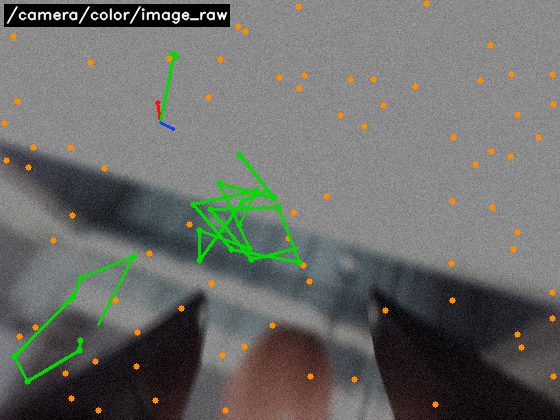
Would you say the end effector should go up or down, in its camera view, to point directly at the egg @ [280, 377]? down
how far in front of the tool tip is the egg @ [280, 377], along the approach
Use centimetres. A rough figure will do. 2
